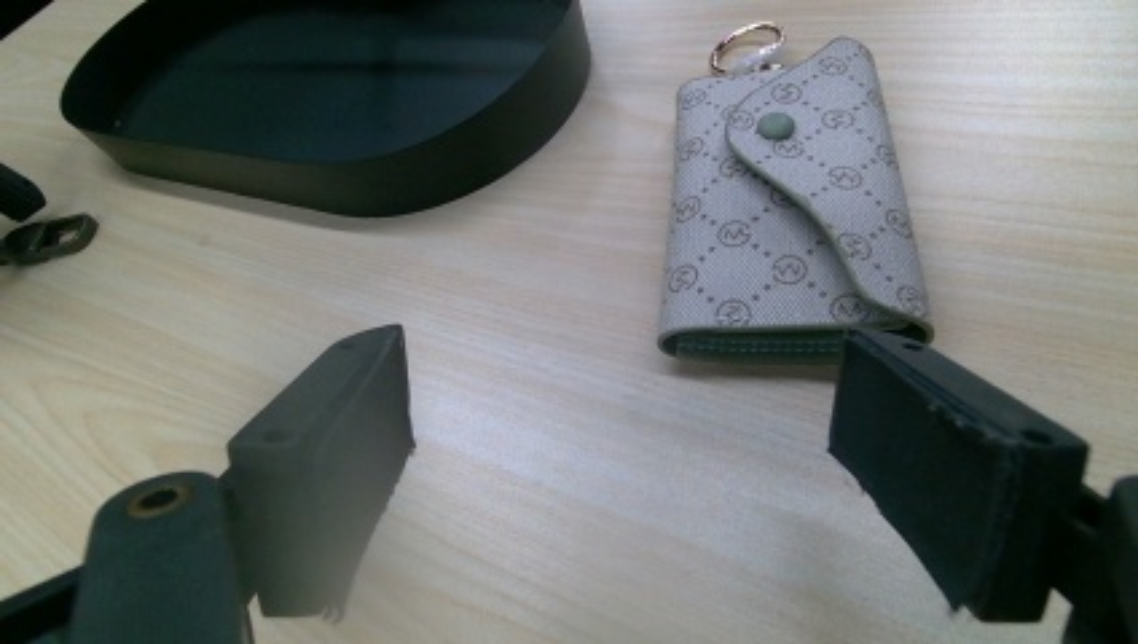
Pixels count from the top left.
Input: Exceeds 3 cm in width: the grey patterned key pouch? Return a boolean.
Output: true
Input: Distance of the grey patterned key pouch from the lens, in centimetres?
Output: 15.1
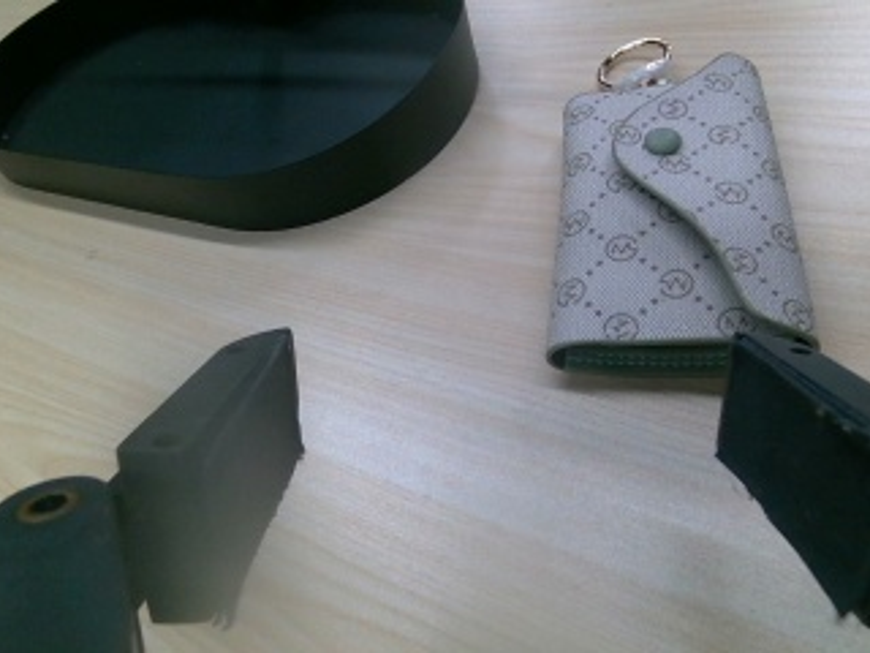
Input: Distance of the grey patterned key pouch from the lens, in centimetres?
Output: 15.3
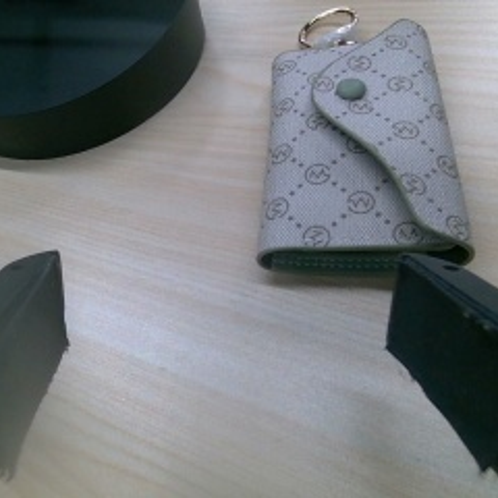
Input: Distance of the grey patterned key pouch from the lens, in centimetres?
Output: 14.6
